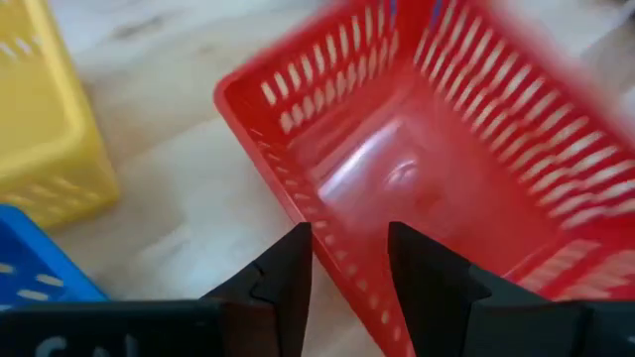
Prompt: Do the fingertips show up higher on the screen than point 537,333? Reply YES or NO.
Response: YES.

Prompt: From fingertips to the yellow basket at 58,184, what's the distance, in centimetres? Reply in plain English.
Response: The Euclidean distance from the gripper fingertips to the yellow basket at 58,184 is 10.5 centimetres.

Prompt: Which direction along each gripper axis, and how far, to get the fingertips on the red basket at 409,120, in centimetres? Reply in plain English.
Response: In the end effector's own frame, reaching the red basket at 409,120 takes a move of 4.1 centimetres right, 2.6 centimetres up and 8.9 centimetres forward.

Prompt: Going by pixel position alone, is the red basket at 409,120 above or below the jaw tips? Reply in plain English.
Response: In the frame, the red basket at 409,120 is above the jaw tips.

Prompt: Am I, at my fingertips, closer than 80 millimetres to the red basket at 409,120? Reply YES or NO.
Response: NO

